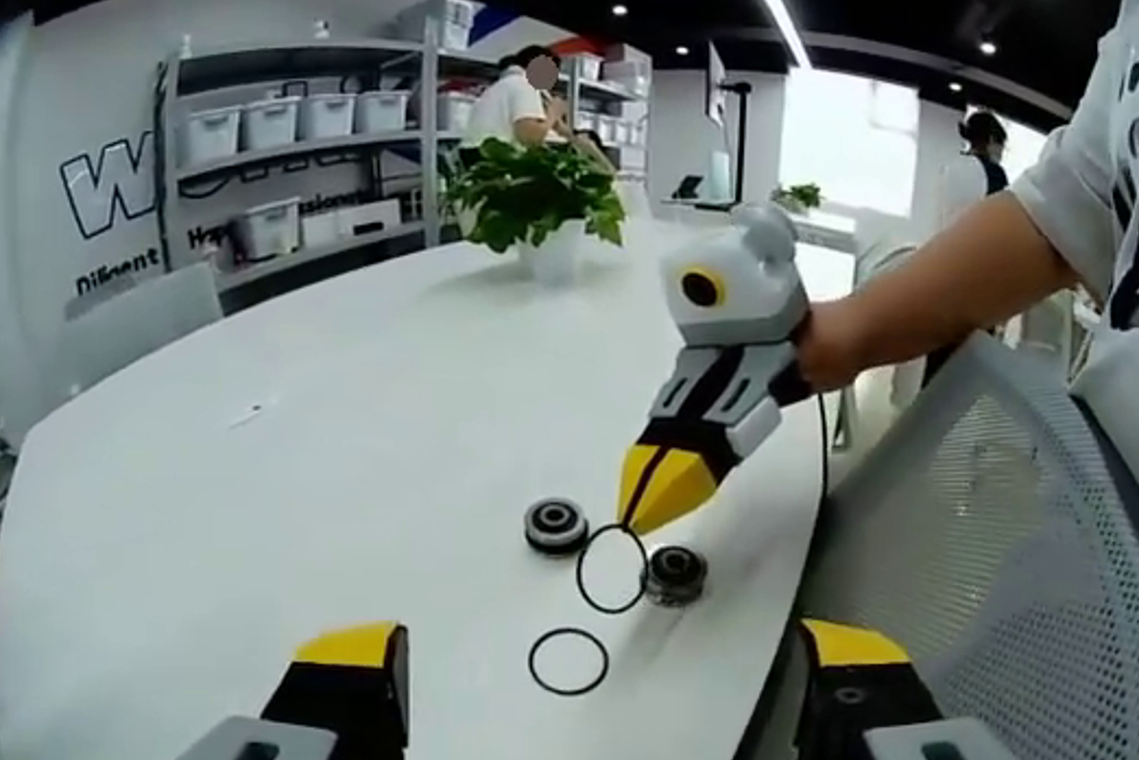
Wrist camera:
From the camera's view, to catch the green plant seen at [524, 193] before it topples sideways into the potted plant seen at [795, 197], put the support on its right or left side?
right
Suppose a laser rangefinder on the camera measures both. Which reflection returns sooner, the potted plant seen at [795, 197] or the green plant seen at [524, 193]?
the green plant
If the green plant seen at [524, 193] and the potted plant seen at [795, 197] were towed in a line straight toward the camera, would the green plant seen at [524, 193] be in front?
yes
